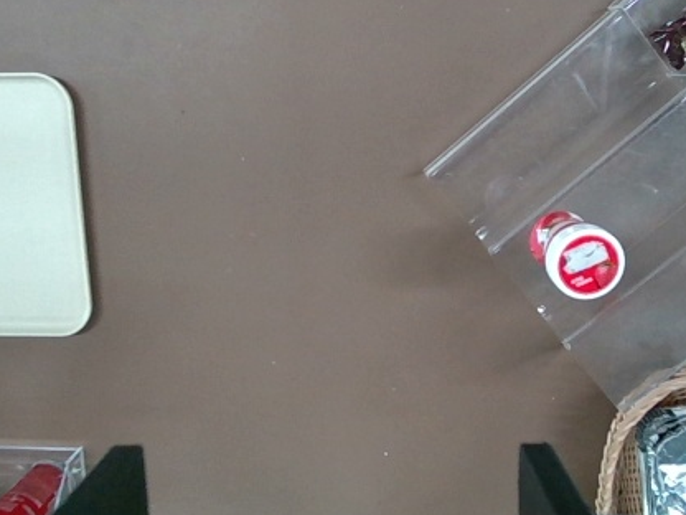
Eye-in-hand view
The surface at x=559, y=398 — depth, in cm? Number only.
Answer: 63.9
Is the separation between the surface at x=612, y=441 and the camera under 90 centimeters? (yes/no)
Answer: Yes.
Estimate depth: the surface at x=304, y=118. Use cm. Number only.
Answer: 59.2
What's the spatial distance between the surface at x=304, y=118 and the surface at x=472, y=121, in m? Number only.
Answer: 0.152
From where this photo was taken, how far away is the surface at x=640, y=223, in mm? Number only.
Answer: 588
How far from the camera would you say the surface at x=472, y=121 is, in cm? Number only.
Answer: 57.9
